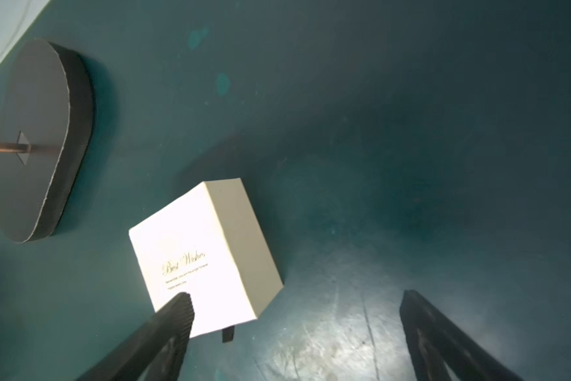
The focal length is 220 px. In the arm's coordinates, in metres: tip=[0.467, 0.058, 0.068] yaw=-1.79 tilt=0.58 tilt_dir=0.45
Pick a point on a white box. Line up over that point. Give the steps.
White box: at (199, 244)
Spot straight below the gripper: (324, 261)
Error right in the picture ≈ -0.070 m
Error up in the picture ≈ 0.012 m
Picture right, in the arm's axes = (cos(yaw), sin(yaw)) = (cos(-1.79), sin(-1.79)) = (-0.217, -0.976)
Picture up, in the arm's axes = (-sin(yaw), cos(yaw)) = (0.976, -0.217)
Move = error right · picture right + error up · picture up = -0.070 · (-0.217, -0.976) + 0.012 · (0.976, -0.217) = (0.027, 0.066) m
Target = tip + move = (0.467, 0.058) + (0.027, 0.066) = (0.494, 0.124) m
Length of the move = √(0.027² + 0.066²) = 0.071 m
Lined up before moving (within 0.02 m)? 0.071 ≥ 0.02, so no
